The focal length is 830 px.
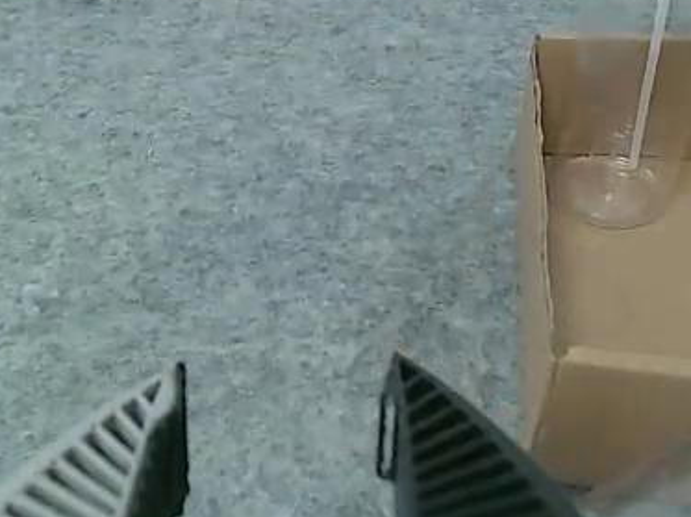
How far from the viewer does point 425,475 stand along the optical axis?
4.01 inches

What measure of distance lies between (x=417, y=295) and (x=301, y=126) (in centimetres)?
8.2

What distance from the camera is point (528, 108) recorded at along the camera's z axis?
0.862 feet

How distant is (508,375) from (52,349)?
13.0cm

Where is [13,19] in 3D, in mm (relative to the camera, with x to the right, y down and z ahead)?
(-140, -101, 343)

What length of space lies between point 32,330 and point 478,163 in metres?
0.15

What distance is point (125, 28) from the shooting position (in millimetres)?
335

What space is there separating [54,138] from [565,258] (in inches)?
7.14

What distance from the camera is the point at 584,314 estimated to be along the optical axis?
0.24m

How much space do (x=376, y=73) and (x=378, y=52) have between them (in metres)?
0.01

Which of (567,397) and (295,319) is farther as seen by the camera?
(295,319)

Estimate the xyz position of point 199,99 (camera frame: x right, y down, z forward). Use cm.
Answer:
(-5.4, -5.9, 30.5)

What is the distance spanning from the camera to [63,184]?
0.923 ft

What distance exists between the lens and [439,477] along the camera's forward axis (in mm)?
101

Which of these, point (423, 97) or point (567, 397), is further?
point (423, 97)

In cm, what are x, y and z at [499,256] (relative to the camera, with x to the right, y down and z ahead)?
(4.7, -0.1, 26.0)

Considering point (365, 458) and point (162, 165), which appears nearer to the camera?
point (365, 458)

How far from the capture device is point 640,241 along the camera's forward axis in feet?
0.85

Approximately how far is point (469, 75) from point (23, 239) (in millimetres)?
168

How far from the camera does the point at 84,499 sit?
9.4 cm

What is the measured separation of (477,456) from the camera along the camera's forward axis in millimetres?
104
